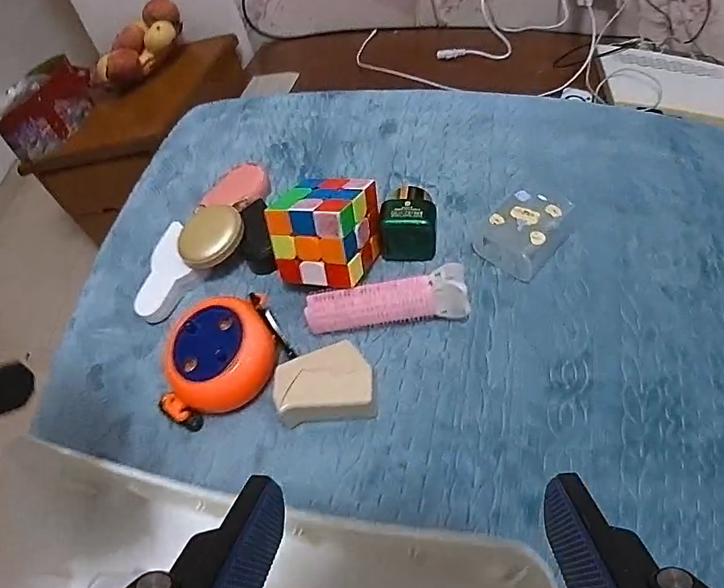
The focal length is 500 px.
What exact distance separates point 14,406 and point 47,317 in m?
1.497

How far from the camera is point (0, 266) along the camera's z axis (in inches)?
62.62

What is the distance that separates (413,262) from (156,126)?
76.8 cm

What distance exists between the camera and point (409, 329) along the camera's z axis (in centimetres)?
31.4

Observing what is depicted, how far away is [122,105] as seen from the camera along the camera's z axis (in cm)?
97.6

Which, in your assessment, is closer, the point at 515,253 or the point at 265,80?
the point at 515,253

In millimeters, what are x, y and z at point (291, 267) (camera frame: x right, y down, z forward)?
(-46, -18, 326)

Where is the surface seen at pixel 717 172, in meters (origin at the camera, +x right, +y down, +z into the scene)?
(0.295, -0.114, 0.334)

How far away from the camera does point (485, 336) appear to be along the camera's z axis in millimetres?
301

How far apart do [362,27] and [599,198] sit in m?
1.011

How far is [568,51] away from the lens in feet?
3.115

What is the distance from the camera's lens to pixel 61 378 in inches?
14.11

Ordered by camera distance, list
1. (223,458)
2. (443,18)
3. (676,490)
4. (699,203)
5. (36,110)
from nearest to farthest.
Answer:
(676,490), (223,458), (699,203), (36,110), (443,18)

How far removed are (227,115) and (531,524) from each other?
46.9 centimetres

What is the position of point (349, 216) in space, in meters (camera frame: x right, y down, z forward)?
(-0.008, -0.047, 0.298)

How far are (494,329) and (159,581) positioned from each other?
26.1 centimetres

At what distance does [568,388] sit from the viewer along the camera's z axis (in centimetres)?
27.0

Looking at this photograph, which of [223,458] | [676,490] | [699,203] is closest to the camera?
[676,490]

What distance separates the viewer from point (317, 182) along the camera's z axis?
1.100ft

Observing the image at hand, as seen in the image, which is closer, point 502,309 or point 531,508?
point 531,508

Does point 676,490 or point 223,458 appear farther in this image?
point 223,458

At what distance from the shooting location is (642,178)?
0.344 m

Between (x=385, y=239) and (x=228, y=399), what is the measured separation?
0.144m
